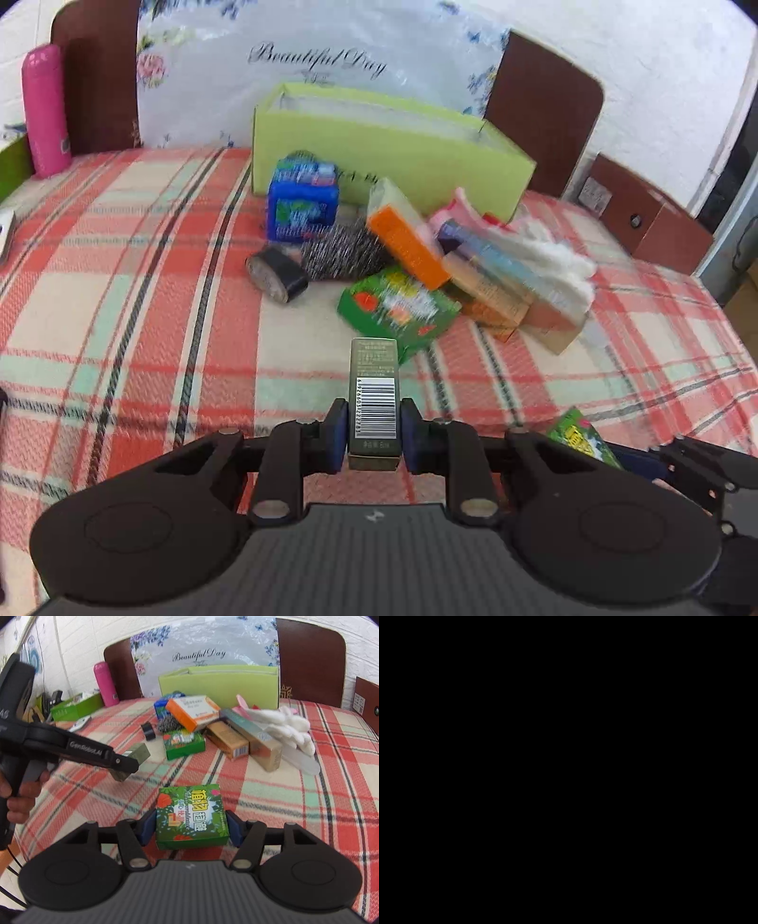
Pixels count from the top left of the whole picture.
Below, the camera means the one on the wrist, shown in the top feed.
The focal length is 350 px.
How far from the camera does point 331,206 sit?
259 millimetres

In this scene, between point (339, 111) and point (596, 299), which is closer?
point (596, 299)

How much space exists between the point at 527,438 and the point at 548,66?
53.8cm

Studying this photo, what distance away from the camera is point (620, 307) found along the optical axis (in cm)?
35.6

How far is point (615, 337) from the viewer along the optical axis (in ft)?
1.019

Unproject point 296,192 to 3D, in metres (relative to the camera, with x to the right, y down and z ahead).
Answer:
(-0.057, -0.095, 0.245)

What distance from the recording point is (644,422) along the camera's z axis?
9.36 inches

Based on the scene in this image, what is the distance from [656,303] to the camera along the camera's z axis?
392 mm

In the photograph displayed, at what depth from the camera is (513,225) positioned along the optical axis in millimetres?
348

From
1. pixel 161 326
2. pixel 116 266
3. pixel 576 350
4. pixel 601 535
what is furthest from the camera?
pixel 576 350

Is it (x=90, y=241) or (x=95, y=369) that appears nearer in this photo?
(x=95, y=369)

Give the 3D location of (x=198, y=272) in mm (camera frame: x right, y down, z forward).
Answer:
(-131, -37, 240)

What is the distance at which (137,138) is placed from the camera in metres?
0.359

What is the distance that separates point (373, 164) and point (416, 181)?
4.4cm

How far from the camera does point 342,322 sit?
239 mm

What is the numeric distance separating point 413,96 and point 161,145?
0.354 meters

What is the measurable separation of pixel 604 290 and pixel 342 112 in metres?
0.397
